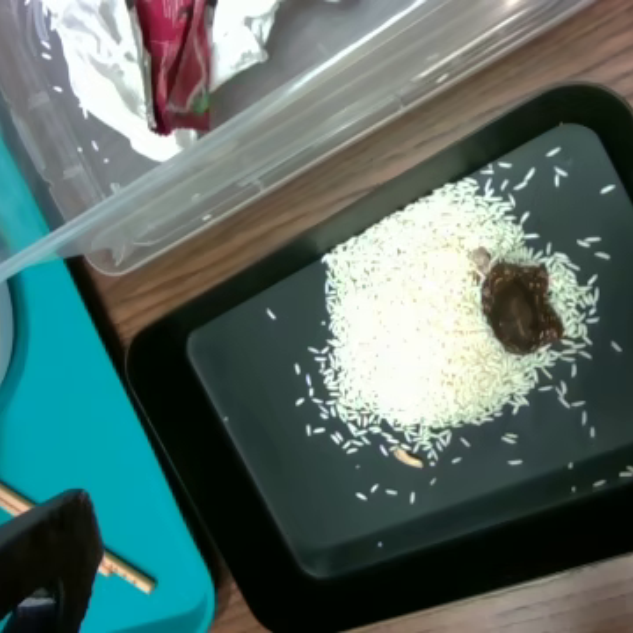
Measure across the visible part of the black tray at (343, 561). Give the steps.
Real size ≈ 19.9 cm
Edges: (357, 202), (539, 575)
Apparent size = √((539 − 357)² + (575 − 202)²) = 415 px
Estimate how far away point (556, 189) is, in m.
0.256
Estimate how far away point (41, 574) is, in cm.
7.9
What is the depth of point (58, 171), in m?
0.330
